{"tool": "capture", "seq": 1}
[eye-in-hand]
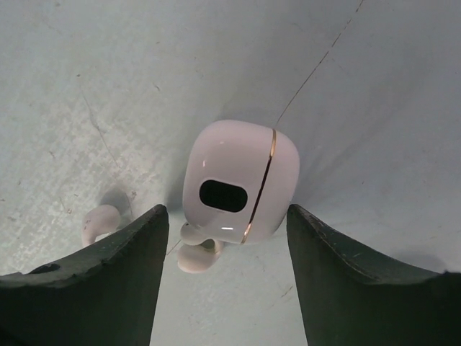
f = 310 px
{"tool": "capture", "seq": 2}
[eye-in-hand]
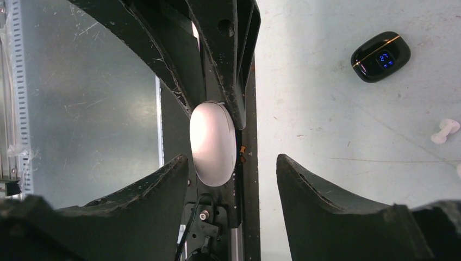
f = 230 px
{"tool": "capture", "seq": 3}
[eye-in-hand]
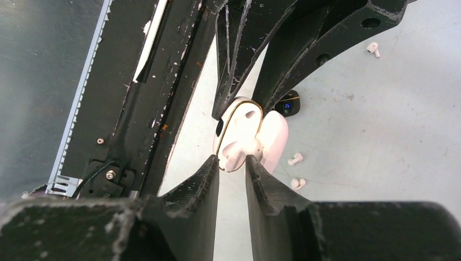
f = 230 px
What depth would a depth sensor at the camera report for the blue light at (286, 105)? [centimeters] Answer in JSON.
{"result_cm": 38.2}
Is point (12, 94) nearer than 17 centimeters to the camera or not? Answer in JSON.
{"result": false}
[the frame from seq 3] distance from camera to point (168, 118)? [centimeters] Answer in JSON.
{"result_cm": 38.3}
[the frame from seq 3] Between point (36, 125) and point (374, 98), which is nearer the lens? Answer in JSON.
{"result": "point (36, 125)"}
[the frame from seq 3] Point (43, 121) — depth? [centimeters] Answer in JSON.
{"result_cm": 34.3}
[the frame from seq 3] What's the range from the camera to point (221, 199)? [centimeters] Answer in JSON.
{"result_cm": 41.3}
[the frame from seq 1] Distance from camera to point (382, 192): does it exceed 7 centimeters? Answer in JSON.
{"result": true}
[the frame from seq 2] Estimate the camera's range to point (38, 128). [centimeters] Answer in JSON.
{"result_cm": 48.4}
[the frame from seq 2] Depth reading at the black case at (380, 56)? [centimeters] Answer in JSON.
{"result_cm": 24.7}
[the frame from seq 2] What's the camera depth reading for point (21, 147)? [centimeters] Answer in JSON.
{"result_cm": 50.6}
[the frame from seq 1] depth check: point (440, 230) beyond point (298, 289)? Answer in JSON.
{"result": true}
